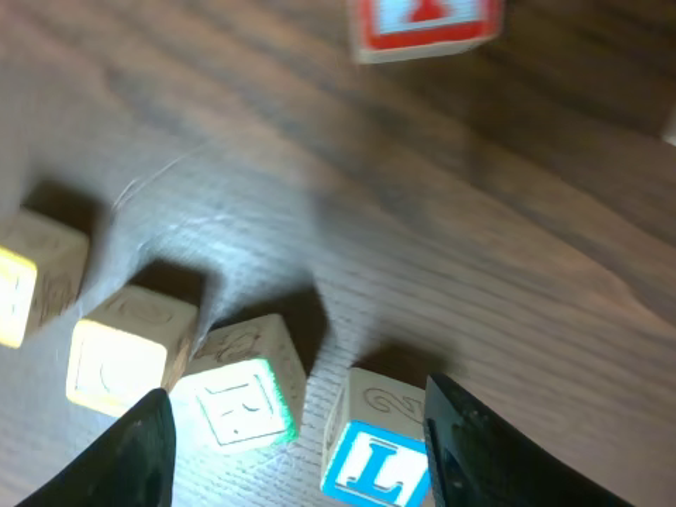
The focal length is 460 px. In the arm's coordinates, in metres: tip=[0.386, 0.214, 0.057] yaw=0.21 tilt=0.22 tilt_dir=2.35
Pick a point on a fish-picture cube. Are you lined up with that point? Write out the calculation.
Fish-picture cube: pixel (244, 379)
Where the gripper would land: (309, 307)
Offset right in the picture ≈ -0.017 m
Offset up in the picture ≈ -0.013 m
Picture right, in the arm's axes = (cos(yaw), sin(yaw)) = (cos(0.21), sin(0.21)) = (0.978, 0.208)
Picture up, in the arm's axes = (-sin(yaw), cos(yaw)) = (-0.208, 0.978)
Move = offset right × picture right + offset up × picture up = -0.017 × (0.978, 0.208) + (-0.013) × (-0.208, 0.978) = (-0.014, -0.016) m
Target = tip + move = (0.386, 0.214) + (-0.014, -0.016) = (0.372, 0.198) m
Length of the move = √((-0.014)² + (-0.016)²) = 0.021 m
Lined up (within 0.02 m)? 0.021 ≥ 0.02, so no
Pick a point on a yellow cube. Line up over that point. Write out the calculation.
Yellow cube: pixel (13, 262)
Where the gripper would land: (309, 307)
Offset right in the picture ≈ -0.084 m
Offset up in the picture ≈ 0.021 m
Picture right, in the arm's axes = (cos(yaw), sin(yaw)) = (cos(0.21), sin(0.21)) = (0.978, 0.208)
Picture up, in the arm's axes = (-sin(yaw), cos(yaw)) = (-0.208, 0.978)
Move = offset right × picture right + offset up × picture up = -0.084 × (0.978, 0.208) + 0.021 × (-0.208, 0.978) = (-0.087, 0.003) m
Target = tip + move = (0.386, 0.214) + (-0.087, 0.003) = (0.299, 0.217) m
Length of the move = √((-0.087)² + 0.003²) = 0.087 m
Already lined up (within 0.02 m)? 0.087 ≥ 0.02, so no
